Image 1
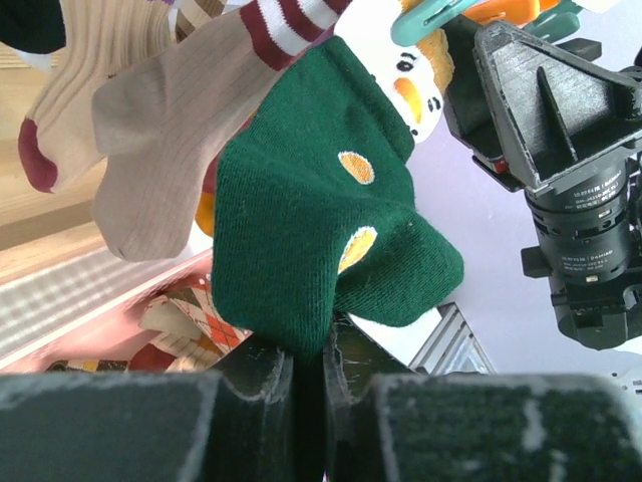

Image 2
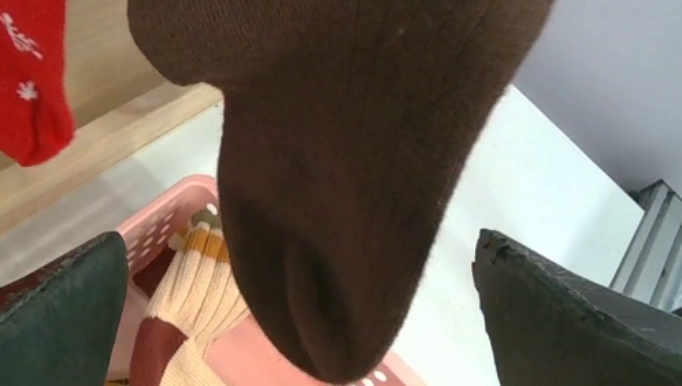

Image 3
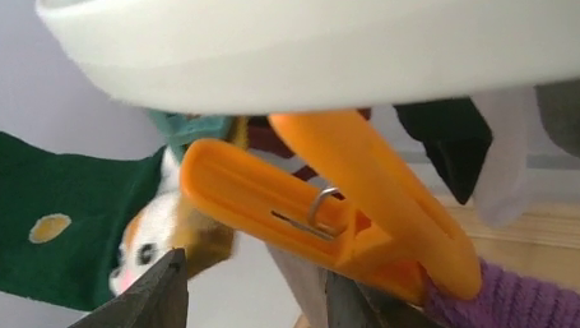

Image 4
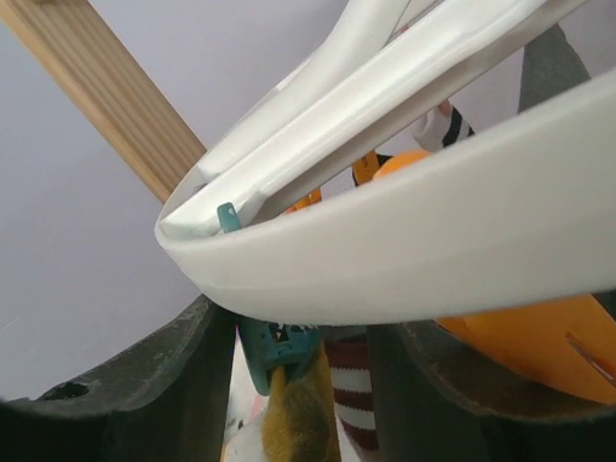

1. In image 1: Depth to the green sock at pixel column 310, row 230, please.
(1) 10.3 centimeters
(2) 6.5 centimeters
(1) 10.3 centimeters
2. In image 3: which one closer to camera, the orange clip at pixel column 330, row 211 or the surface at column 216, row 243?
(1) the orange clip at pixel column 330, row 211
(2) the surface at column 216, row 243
(1) the orange clip at pixel column 330, row 211
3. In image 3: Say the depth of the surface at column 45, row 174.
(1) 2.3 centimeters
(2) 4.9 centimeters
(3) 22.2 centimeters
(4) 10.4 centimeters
(3) 22.2 centimeters
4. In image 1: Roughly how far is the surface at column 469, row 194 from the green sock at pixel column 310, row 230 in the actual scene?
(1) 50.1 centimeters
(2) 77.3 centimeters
(2) 77.3 centimeters
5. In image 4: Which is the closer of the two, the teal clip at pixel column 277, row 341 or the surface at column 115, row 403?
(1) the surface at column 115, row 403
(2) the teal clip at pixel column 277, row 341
(1) the surface at column 115, row 403
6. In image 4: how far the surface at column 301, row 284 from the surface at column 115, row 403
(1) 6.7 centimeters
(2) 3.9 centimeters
(2) 3.9 centimeters
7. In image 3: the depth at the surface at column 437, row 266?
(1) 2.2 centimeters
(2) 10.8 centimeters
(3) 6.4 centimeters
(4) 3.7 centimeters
(2) 10.8 centimeters
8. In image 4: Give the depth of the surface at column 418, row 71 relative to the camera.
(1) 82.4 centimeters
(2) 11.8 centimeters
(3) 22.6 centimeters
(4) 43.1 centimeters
(2) 11.8 centimeters
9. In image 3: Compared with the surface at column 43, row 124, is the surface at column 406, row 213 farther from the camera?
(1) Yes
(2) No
(2) No
